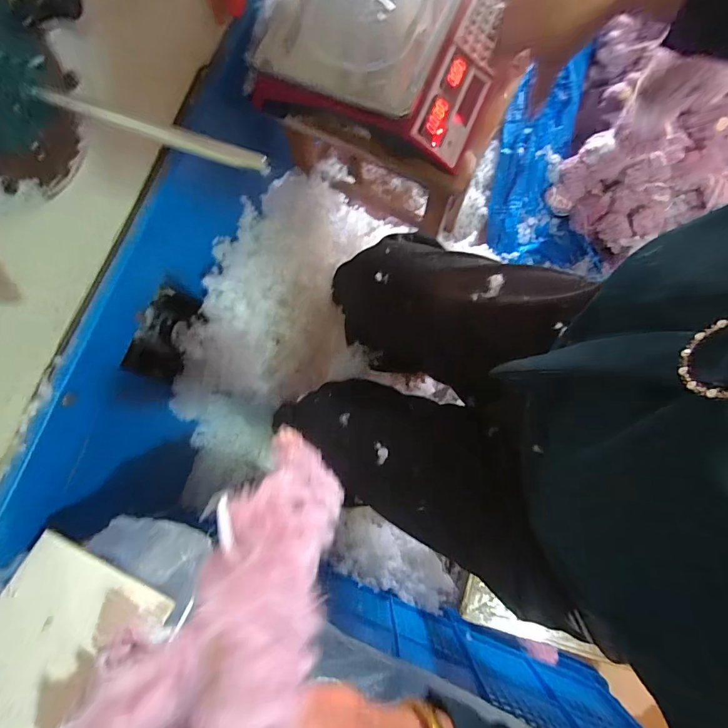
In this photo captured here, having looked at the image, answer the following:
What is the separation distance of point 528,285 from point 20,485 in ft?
1.919

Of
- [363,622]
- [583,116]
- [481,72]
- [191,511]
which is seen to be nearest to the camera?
[481,72]

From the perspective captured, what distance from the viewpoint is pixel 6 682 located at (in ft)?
1.348

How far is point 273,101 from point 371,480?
544 mm

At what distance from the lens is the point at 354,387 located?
1.787 feet

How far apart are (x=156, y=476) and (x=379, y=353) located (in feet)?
1.735

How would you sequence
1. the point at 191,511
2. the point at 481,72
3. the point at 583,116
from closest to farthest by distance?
1. the point at 481,72
2. the point at 191,511
3. the point at 583,116

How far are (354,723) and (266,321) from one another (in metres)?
0.549

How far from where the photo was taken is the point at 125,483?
0.718m

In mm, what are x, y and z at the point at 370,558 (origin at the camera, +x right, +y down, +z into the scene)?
(14, 416, 849)

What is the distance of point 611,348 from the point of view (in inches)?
8.60

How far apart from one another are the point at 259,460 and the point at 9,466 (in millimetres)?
489

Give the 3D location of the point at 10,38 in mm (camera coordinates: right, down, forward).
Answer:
(-261, -241, 293)

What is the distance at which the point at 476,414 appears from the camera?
45.6 cm

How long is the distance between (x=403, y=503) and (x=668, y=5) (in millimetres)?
476

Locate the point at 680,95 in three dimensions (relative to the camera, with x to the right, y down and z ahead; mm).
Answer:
(392, -333, 491)

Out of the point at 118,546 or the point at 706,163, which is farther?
the point at 706,163

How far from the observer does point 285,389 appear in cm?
67.9

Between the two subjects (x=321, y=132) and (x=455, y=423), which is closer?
(x=455, y=423)

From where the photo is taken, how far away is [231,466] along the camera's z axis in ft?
2.822

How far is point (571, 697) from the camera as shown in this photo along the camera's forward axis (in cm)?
68.9

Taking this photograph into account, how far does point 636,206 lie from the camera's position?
91.7cm

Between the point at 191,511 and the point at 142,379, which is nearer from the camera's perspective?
the point at 142,379
